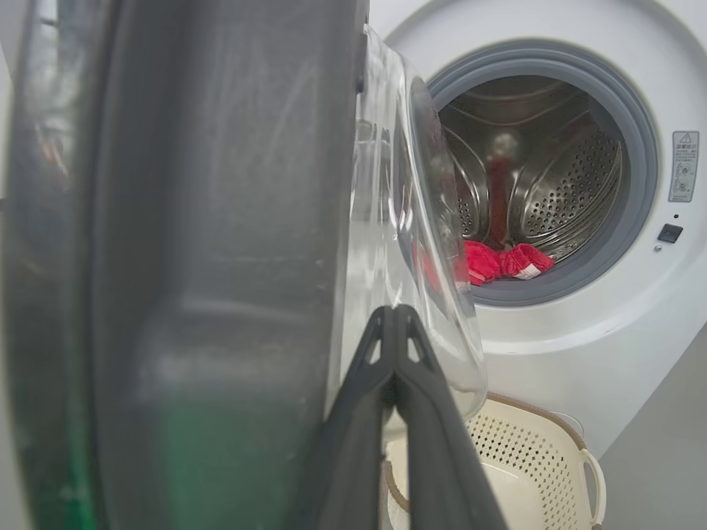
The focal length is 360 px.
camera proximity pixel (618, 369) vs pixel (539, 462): Pixel (618, 369).
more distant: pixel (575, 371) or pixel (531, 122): Pixel (531, 122).
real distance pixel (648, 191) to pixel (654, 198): 0.7 inches.
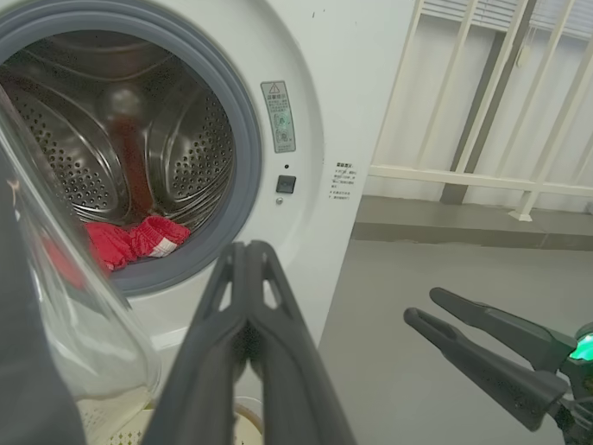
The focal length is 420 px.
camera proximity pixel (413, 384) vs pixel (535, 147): Pixel (413, 384).
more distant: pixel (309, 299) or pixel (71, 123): Pixel (71, 123).
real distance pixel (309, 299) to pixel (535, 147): 60.1 inches.
